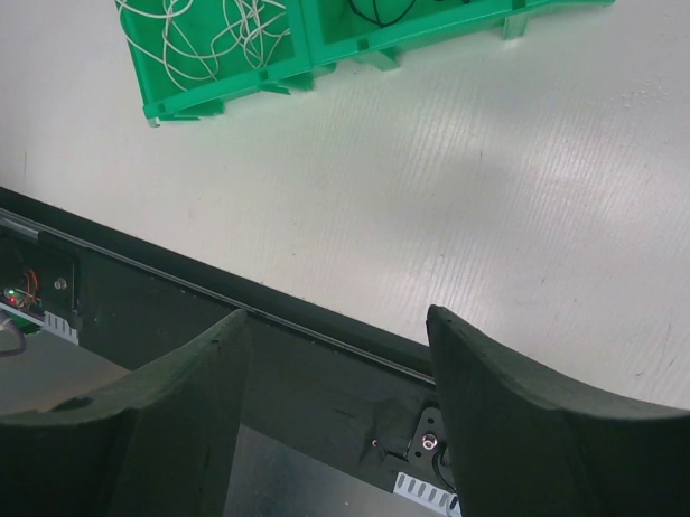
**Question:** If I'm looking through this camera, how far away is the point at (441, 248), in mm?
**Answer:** 359mm

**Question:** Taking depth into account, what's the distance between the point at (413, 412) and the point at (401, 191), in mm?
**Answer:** 203mm

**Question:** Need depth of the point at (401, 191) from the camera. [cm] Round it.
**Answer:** 36cm

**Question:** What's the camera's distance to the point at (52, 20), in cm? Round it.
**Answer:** 43cm

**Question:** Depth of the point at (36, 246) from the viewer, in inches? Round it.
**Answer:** 20in

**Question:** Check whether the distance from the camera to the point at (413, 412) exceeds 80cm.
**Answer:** no

